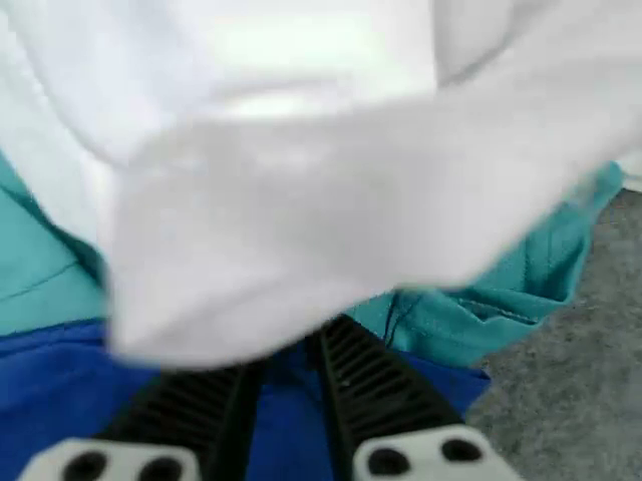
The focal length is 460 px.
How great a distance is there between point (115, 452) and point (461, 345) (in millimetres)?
112

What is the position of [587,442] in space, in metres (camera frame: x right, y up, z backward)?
(0.117, -0.088, -0.193)

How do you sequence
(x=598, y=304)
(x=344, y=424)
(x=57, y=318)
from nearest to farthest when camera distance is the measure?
(x=344, y=424), (x=57, y=318), (x=598, y=304)

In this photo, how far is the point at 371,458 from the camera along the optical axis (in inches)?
2.90

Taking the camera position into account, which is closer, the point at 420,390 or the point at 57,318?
the point at 420,390

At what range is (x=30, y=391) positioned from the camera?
4.96 inches

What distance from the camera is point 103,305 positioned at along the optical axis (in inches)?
4.90

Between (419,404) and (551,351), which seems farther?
(551,351)

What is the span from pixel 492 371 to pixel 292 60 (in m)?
0.133

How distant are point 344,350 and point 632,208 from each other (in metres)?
0.111

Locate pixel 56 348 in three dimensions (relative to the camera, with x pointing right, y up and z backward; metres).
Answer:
(-0.067, -0.030, -0.122)

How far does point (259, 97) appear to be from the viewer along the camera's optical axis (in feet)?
0.380

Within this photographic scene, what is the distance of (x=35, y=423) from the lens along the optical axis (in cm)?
12.8

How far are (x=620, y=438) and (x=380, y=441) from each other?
176 mm

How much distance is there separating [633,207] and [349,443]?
0.128 m

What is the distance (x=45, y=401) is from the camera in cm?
12.8

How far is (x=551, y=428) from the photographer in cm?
18.7

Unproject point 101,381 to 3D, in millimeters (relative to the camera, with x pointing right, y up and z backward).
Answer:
(-59, -42, -130)

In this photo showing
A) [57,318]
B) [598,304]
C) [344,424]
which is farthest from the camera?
[598,304]

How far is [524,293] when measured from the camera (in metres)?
0.151

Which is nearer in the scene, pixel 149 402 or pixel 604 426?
pixel 149 402

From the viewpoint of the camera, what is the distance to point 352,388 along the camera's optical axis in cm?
9.2
